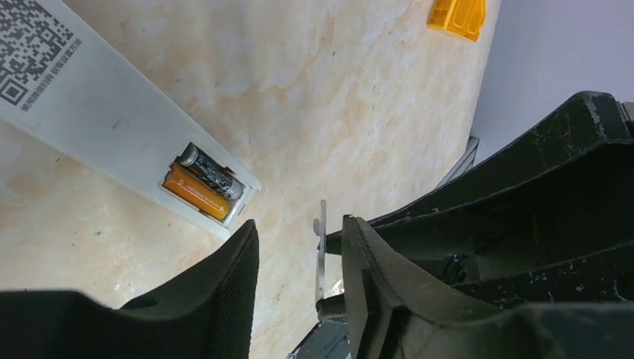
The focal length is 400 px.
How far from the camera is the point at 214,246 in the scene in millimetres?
225

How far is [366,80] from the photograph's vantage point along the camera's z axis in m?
0.309

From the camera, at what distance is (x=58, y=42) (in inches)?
4.20

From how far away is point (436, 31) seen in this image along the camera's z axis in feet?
1.298

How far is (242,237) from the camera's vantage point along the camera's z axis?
123mm

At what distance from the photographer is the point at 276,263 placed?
0.290 metres

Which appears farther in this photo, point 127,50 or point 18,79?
point 127,50

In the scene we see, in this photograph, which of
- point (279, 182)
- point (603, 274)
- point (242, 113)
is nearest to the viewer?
point (603, 274)

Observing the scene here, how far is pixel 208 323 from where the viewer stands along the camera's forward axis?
64 mm

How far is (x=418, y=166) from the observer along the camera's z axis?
1.624ft

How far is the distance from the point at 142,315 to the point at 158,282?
146 millimetres

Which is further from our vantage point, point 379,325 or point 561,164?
point 561,164

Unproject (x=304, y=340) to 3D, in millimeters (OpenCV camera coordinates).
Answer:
(-12, 155, 386)

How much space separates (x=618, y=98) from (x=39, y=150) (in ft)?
2.303

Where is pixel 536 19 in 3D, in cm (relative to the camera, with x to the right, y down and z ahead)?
(32.5, -23.7, 59.4)

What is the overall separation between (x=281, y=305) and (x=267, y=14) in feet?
0.723

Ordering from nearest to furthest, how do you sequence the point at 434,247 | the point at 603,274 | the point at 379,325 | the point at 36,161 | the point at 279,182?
the point at 379,325 < the point at 603,274 < the point at 36,161 < the point at 434,247 < the point at 279,182

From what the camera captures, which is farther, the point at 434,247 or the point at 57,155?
the point at 434,247

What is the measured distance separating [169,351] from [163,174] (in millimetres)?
115

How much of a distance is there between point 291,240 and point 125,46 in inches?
7.30

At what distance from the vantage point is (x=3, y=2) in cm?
9.4

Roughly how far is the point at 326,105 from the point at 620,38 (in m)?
0.511

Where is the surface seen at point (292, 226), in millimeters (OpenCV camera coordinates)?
(-18, 34, 290)
